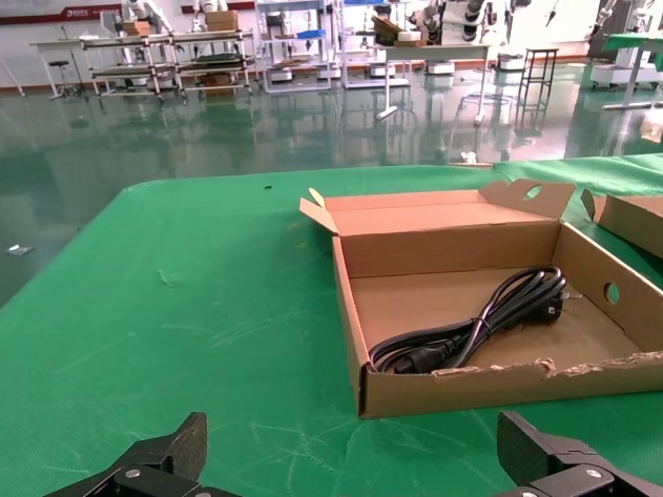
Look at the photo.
- Which is the far one, the spot at [439, 246] or the smaller box at [499, 389]?
- The spot at [439, 246].
- At what distance from the camera does the spot at [418, 270] appear?
- Around 1.5 feet.
- Can you measure the spot at [526, 108] to the spot at [439, 246]?
- Around 12.9 feet.
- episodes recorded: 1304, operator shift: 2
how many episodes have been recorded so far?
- 1304 episodes have been recorded so far.
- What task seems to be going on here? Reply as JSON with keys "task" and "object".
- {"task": "packing or unpacking a box", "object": "black power cable"}
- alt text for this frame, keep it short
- Black cable in open box on green table
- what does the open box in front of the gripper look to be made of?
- Brown cardboard
- Is the spot at [228, 148] or the spot at [526, 108] the nearer one?
- The spot at [228, 148].
